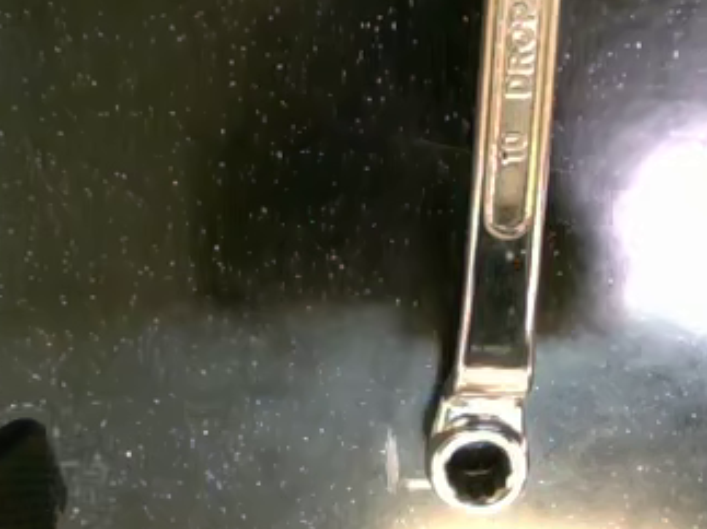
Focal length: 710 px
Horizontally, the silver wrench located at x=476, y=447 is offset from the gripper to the right.
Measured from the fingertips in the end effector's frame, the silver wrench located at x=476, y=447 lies 1.5 cm to the right, 2.1 cm down and 2.4 cm forward.
